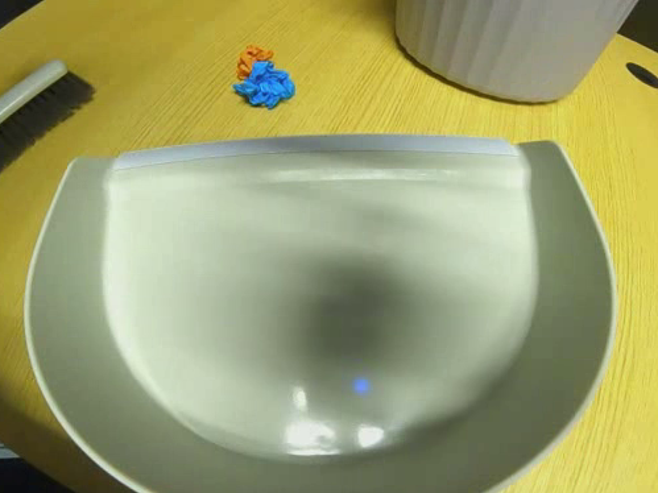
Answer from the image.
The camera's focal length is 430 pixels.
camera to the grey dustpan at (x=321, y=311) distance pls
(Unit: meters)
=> Looks like 0.159 meters.
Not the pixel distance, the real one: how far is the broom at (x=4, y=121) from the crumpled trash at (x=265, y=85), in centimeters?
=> It comes to 22.3 centimeters.
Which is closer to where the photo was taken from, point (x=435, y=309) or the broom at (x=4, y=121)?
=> Point (x=435, y=309) is closest.
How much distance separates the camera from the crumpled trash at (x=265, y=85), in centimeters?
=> The camera is 30.1 centimeters from the crumpled trash at (x=265, y=85).
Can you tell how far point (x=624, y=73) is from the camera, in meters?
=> The depth is 0.367 meters.
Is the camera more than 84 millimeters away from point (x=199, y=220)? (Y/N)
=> Y
